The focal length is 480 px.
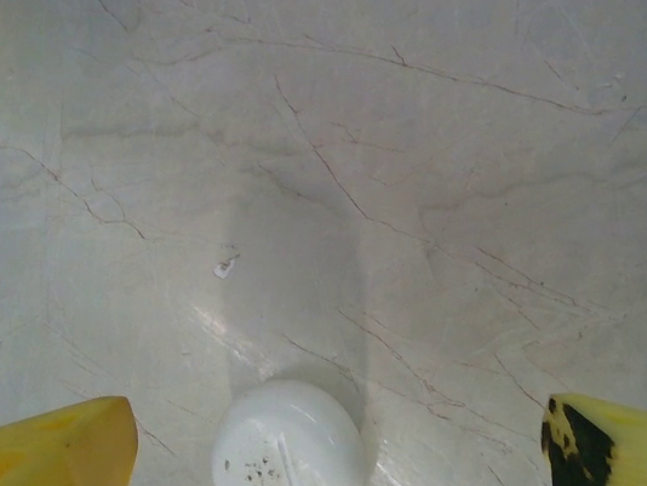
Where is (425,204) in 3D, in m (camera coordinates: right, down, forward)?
(0.032, -0.012, 0.149)

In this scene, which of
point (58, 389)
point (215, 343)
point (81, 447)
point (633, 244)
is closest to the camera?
point (81, 447)

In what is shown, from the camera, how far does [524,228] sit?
0.459 feet

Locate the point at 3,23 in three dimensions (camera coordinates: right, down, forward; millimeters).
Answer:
(-143, -98, 213)

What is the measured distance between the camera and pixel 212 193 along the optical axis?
17.4cm

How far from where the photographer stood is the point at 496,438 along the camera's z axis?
0.459 ft

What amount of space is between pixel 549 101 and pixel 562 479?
0.103m

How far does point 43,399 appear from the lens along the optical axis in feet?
0.645

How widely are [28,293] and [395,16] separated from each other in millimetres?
183

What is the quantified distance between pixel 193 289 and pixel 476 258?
0.329 feet

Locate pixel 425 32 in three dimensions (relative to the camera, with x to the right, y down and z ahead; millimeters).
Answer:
(33, -68, 151)

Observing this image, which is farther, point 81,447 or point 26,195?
point 26,195

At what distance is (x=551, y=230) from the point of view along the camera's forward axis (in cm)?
13.7

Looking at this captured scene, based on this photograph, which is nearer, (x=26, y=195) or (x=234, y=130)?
(x=234, y=130)

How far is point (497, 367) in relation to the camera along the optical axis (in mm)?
141

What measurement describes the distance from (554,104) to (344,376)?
0.346ft

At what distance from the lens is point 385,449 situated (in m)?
0.150

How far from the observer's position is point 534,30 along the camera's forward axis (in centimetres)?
14.1

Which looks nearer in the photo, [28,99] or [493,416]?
[493,416]

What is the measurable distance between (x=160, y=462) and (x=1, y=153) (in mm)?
149

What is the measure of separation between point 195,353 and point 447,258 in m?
0.096

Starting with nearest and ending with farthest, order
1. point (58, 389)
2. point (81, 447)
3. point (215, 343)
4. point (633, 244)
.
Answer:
point (81, 447) → point (633, 244) → point (215, 343) → point (58, 389)

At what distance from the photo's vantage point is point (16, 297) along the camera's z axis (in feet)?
0.668
